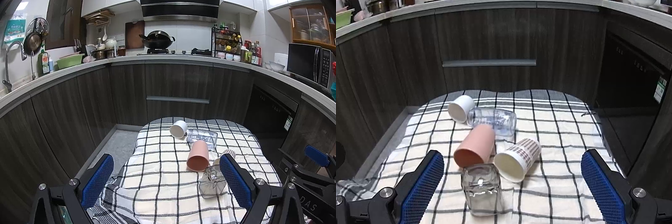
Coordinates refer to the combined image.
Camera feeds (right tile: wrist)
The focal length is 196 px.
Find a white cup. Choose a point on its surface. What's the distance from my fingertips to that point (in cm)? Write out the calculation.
Where the fingertips would meet: pixel (514, 153), depth: about 12.9 cm
White cup: pixel (461, 108), depth: about 54.9 cm
Forward = object depth - fingertip depth = 54.9 - 12.9 = 42.0 cm
Right of the fingertips: about -14.9 cm
Down from the fingertips: about -1.1 cm
Distance = sqrt(forward^2 + right^2 + down^2) = sqrt(42.0^2 + (-14.9)^2 + (-1.1)^2) = 44.6 cm
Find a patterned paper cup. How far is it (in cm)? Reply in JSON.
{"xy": [518, 160], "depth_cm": 36.3}
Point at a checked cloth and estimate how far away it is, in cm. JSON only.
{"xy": [541, 214], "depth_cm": 32.2}
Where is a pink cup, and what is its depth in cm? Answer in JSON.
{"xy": [474, 146], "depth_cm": 39.6}
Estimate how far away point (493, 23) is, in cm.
105.9
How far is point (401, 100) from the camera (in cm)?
132.9
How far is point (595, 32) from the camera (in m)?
1.036
